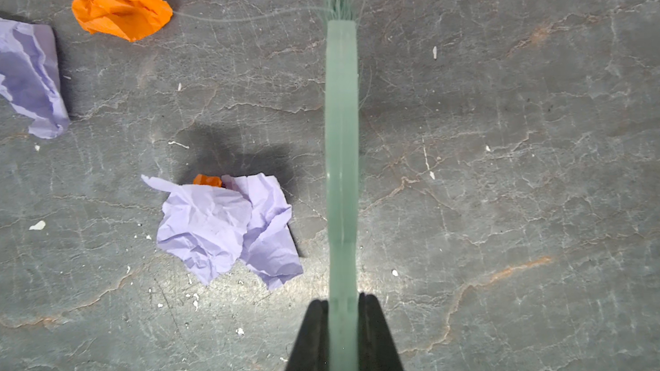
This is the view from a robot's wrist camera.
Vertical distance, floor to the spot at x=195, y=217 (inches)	0.7
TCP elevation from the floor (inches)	5.4
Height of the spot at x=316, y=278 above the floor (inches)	0.0
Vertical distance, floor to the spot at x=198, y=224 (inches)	0.7
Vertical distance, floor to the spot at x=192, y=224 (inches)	0.6
